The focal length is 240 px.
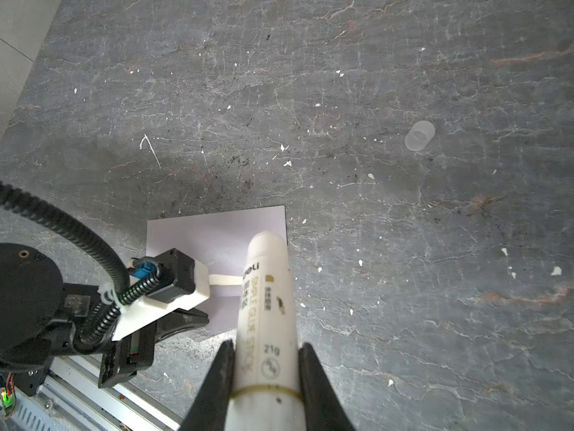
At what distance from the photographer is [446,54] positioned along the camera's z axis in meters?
0.333

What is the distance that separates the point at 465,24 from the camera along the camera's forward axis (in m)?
0.336

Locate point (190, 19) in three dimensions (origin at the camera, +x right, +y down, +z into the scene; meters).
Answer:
(-0.173, -0.326, 0.417)

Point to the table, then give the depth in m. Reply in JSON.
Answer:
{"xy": [424, 261], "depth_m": 0.297}

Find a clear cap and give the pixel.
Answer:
[419,135]

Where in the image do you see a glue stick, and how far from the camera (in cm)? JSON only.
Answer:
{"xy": [265, 291], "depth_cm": 10.2}

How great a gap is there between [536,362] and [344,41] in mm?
425

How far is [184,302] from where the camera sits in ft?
0.631

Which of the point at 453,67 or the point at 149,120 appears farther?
the point at 149,120

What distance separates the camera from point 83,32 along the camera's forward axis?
462 mm

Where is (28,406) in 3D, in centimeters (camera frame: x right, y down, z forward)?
(-40.4, 28.0, 34.5)

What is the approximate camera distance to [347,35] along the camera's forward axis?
14.21 inches

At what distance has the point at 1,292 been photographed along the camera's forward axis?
131 millimetres

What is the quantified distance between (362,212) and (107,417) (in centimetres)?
44.9

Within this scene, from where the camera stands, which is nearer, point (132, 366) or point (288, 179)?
point (132, 366)

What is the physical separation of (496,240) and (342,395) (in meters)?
0.241

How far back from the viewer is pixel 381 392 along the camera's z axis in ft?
0.924

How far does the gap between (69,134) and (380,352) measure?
60.9 centimetres

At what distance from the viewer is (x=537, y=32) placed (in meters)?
0.320

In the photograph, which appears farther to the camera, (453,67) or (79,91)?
(79,91)
